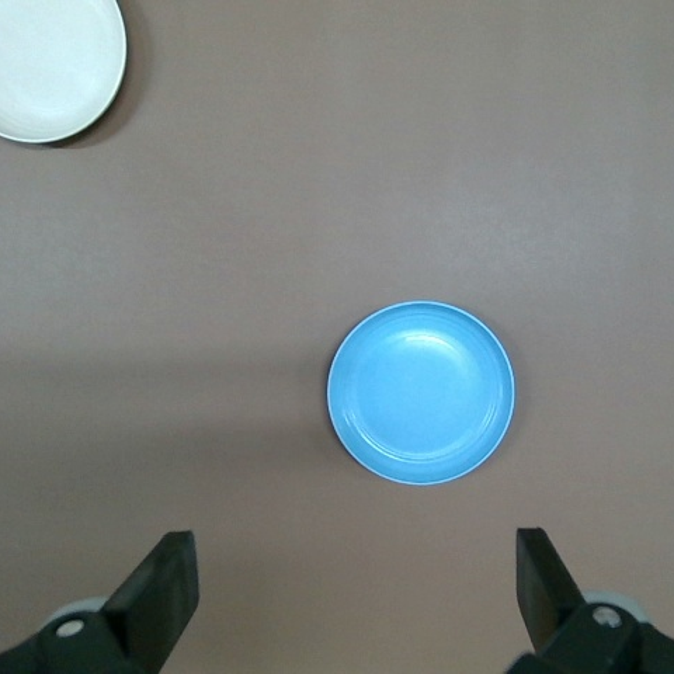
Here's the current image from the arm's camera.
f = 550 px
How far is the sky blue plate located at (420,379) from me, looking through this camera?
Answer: approximately 0.590 meters
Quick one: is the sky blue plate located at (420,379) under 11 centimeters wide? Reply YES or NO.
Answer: NO
